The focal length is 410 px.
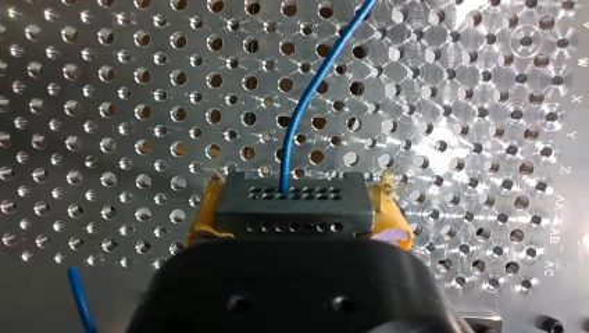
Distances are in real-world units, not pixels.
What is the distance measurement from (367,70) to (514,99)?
8.4cm

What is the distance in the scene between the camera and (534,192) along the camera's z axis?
241 millimetres

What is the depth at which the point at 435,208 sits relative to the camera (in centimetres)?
24.4

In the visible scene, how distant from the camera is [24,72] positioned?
0.770 ft

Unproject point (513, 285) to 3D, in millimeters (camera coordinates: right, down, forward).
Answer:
(132, 68, 251)

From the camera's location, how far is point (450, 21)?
0.744 ft

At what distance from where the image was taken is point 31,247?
0.252 meters

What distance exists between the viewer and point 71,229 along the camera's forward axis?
24.9 cm

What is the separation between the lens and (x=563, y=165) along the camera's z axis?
0.783 feet

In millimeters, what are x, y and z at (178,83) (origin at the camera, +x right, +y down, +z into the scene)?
(-65, -50, 238)

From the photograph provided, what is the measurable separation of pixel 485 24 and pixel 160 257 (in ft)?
0.747

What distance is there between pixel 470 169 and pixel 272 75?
0.125 metres

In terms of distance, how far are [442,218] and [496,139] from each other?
54 millimetres

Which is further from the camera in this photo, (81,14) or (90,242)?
(90,242)

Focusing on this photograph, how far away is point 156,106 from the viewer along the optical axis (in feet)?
0.777

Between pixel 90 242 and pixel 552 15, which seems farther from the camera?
pixel 90 242

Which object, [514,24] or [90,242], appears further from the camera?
[90,242]

